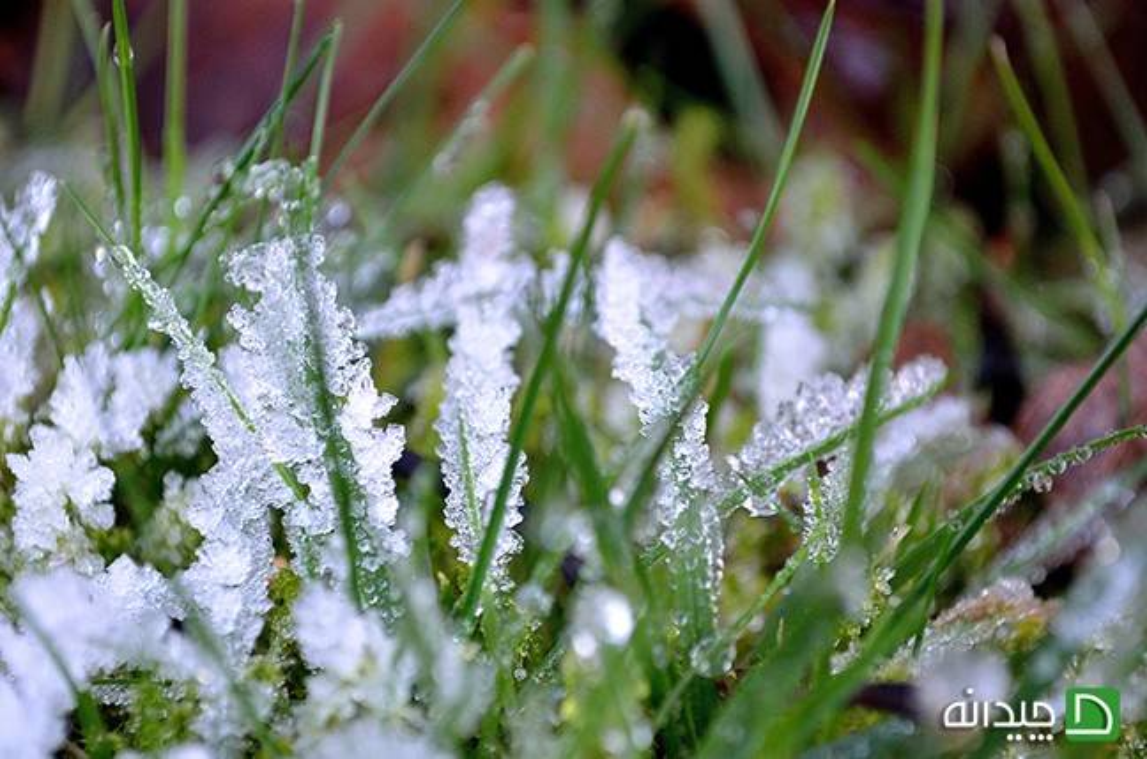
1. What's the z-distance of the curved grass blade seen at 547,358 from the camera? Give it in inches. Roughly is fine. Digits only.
7
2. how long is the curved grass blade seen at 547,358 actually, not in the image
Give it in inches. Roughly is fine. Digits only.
2
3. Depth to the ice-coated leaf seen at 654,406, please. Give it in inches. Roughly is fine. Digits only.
7
